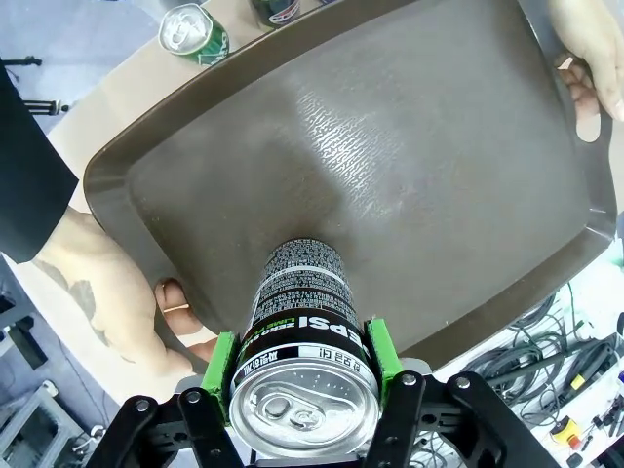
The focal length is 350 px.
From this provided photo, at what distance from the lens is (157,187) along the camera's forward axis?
0.250 meters

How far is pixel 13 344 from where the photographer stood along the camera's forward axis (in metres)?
1.503

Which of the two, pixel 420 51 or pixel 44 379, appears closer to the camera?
pixel 420 51

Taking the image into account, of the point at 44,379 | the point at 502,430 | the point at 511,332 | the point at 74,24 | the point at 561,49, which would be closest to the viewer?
the point at 502,430

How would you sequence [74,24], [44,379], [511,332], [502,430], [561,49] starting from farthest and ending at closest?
[44,379] → [74,24] → [511,332] → [561,49] → [502,430]

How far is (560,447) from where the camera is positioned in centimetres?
73.1

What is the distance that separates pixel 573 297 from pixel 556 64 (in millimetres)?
655

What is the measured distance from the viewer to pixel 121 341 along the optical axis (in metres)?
0.198

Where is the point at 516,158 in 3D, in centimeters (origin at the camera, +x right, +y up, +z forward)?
(16.9, 6.5, 25.2)

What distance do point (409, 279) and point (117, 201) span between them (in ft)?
0.786

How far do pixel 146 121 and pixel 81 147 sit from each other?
290mm

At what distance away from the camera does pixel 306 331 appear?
0.382 feet

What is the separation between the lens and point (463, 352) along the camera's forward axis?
267 millimetres

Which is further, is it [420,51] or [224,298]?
[224,298]

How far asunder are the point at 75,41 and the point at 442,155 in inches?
61.41

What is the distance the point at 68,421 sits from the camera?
1555 millimetres

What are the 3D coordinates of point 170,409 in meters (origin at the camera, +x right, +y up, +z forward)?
(-0.046, -0.057, 0.101)

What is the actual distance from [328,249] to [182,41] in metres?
0.220

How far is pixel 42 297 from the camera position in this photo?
47.8 centimetres

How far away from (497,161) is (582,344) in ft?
2.618

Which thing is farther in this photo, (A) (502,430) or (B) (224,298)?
(B) (224,298)

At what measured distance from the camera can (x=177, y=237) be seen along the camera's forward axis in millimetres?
262

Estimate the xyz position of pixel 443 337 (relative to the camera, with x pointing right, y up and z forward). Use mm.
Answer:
(117, -88, 290)
